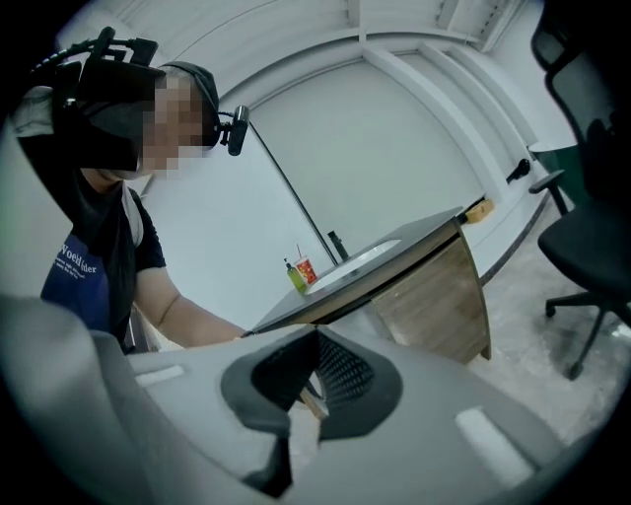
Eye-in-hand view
Give me the depth of point x=215, y=286. Tell me briefly.
About 1046 mm.
Now find how far point x=189, y=208 is from point x=215, y=286. Tell me briefly.
The distance is about 738 mm.
From where this photo was taken, how far away is point x=311, y=132? Tell me briefly.
1036 mm or so.
Does point x=189, y=208 lie beyond 2000 mm of the camera? Yes or no?
No.
In this picture, how far from the camera is point x=322, y=210? Tell me briefly.
The depth is 1041 mm.
Distance of point x=218, y=281 from the lens? Tell me briefly.
Point x=218, y=281 sits about 1039 mm away.
I'm trying to figure out if point x=376, y=210 or point x=326, y=313 is closer to the camera. Which? Tell me briefly.
Point x=326, y=313 is closer.
